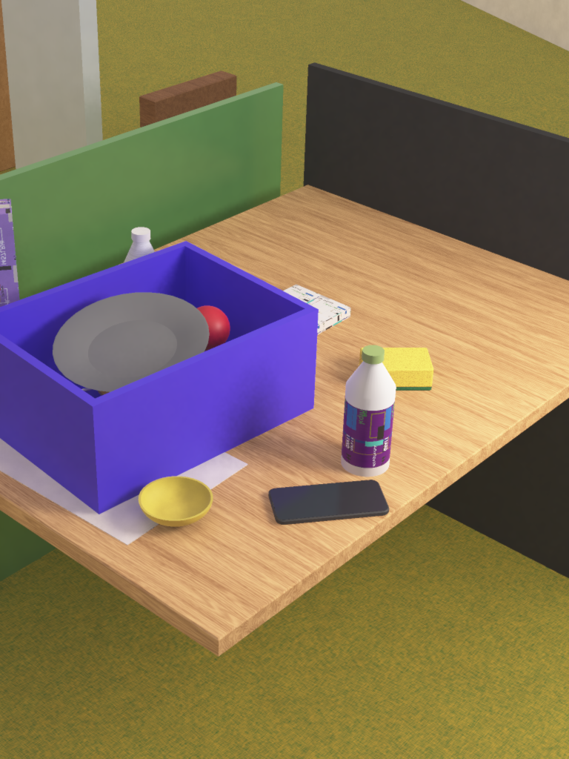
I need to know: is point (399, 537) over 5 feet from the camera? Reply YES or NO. YES
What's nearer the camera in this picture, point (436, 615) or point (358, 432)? point (358, 432)
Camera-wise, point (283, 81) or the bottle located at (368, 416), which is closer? the bottle located at (368, 416)
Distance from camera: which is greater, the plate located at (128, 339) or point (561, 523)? point (561, 523)
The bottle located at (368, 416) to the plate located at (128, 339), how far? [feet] about 1.2 feet
